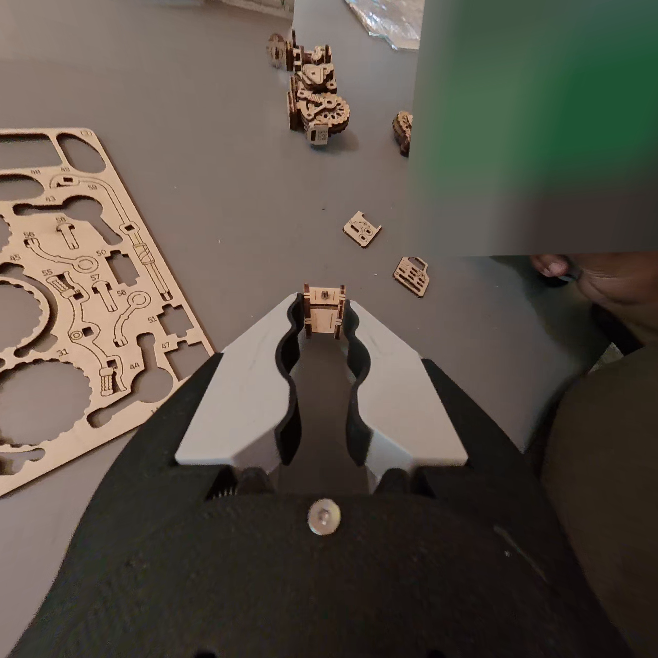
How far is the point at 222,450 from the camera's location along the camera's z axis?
65 millimetres

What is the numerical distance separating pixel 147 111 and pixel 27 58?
0.06m

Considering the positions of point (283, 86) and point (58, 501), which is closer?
point (58, 501)

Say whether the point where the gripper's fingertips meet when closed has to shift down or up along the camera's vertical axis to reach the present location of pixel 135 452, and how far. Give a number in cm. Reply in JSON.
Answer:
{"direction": "down", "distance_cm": 4.3}

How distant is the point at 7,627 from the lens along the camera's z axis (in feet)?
0.30

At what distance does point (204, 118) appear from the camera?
7.69 inches

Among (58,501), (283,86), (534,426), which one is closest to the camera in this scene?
(58,501)

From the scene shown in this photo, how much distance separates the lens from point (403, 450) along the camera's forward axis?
65 millimetres

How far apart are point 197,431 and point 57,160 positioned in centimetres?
17.9

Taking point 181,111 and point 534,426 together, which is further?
point 534,426

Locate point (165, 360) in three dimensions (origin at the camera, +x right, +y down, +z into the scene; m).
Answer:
(-0.078, 0.015, 0.131)

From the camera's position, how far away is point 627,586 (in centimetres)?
13.8

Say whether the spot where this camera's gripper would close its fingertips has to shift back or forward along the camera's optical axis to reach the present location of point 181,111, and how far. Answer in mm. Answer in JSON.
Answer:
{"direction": "forward", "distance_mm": 37}

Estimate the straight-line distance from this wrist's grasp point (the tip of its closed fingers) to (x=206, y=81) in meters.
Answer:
0.20

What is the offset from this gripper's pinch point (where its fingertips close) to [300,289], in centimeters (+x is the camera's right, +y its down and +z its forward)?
(-1.8, -1.1, 2.4)

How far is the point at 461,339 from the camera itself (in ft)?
0.71

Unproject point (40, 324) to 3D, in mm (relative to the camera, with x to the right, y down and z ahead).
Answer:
(-123, -2, 118)

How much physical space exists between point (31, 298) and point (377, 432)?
0.16 meters

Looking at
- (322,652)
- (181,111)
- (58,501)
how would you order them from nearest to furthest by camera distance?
(322,652) < (58,501) < (181,111)

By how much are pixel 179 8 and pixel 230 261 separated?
0.24 metres

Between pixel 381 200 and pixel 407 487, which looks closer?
pixel 407 487

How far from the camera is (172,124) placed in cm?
18.4

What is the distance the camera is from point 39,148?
0.15m

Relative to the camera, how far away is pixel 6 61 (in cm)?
15.6

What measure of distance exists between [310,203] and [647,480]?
0.850 feet

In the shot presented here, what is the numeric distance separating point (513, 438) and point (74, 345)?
268 millimetres

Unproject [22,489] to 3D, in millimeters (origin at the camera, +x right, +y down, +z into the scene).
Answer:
(-113, 59, 102)
